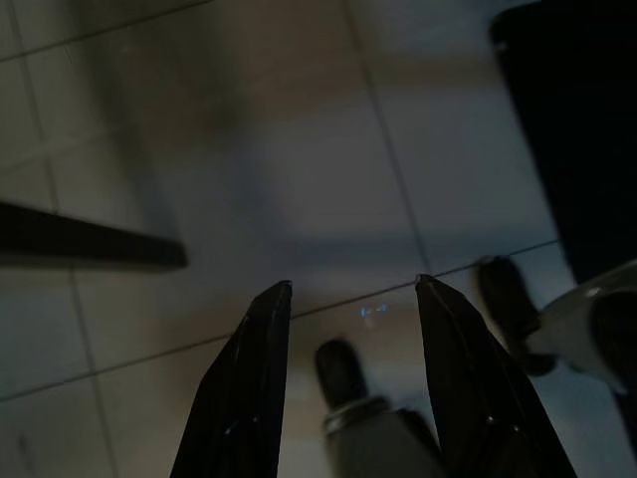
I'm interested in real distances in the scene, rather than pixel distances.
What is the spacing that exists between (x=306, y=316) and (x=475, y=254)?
284mm

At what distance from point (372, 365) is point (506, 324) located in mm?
213

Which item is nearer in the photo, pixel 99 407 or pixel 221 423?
pixel 221 423

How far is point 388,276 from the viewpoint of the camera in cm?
63.6

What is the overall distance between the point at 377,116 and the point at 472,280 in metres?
0.31

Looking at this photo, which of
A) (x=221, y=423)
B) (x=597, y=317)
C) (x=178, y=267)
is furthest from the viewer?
(x=178, y=267)

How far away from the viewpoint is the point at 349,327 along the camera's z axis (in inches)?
24.80

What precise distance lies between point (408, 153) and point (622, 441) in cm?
54.5

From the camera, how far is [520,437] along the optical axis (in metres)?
0.07

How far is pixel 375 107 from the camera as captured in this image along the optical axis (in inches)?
26.10

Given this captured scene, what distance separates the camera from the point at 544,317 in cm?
49.3

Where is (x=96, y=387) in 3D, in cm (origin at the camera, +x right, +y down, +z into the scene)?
(-35.6, 23.7, 63.6)

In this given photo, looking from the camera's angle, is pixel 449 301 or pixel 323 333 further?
pixel 323 333

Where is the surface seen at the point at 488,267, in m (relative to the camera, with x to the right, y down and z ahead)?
(0.262, 0.045, 0.624)

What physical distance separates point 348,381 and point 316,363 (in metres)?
0.06

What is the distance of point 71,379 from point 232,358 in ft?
2.30

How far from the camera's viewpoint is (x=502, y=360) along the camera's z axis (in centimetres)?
7.8

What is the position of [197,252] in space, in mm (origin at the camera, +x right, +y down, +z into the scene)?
(-200, 22, 659)

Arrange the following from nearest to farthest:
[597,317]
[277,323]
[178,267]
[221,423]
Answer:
[221,423]
[277,323]
[597,317]
[178,267]

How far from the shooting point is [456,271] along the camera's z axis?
634 millimetres

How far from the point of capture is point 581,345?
1.265 ft

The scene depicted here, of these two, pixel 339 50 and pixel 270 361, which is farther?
pixel 339 50

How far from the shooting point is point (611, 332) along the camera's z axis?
348 millimetres
